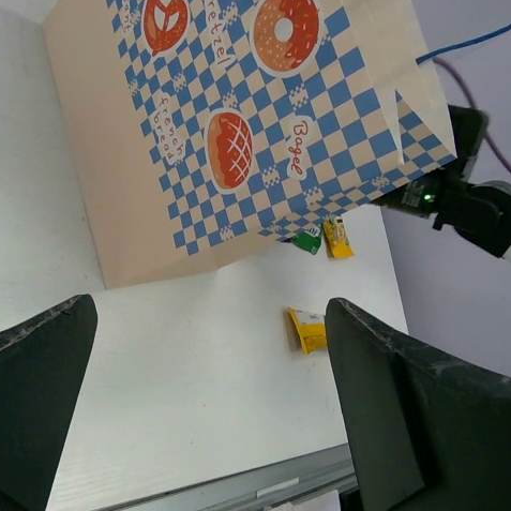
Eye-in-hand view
In the left-right direction, the yellow candy packet seen at (309, 324) is displaced from the claw by 0.118 meters to the right.
Looking down the gripper's axis, the fingertips are behind the yellow candy packet seen at (309, 324) by 0.206 meters.
